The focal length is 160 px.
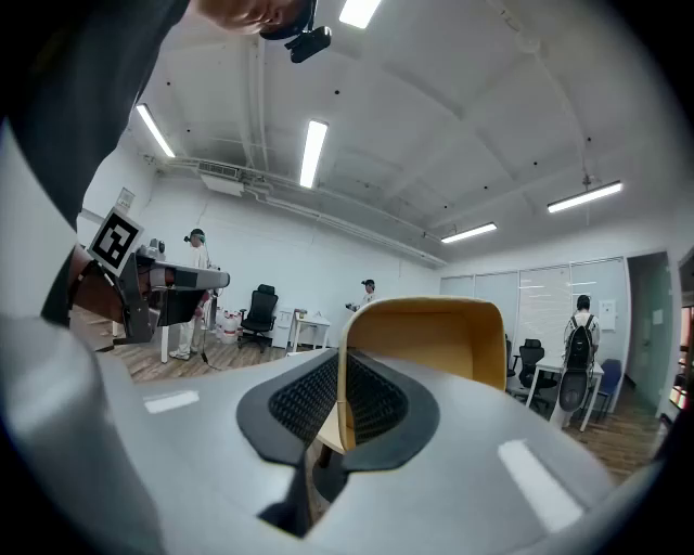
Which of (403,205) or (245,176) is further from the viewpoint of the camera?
(403,205)

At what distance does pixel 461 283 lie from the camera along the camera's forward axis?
4086 millimetres

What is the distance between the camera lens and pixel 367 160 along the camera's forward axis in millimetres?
2848

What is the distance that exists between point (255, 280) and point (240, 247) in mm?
810

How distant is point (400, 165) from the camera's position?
9.111 feet

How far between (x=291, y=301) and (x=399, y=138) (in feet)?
12.461

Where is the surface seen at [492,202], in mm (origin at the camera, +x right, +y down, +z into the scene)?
(3201, -1581, 2717)

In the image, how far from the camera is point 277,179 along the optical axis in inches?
114.72

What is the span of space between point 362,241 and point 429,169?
89.43 inches

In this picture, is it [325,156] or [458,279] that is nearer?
[325,156]

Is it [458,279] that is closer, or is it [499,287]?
[499,287]

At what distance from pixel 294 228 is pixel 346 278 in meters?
1.712

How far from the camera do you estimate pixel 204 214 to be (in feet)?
9.641

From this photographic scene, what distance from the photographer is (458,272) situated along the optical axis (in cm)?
428.3

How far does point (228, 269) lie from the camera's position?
10.071ft

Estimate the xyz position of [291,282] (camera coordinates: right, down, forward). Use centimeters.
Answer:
(-125.3, 19.2, 349.3)

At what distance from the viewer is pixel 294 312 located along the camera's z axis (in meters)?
3.265
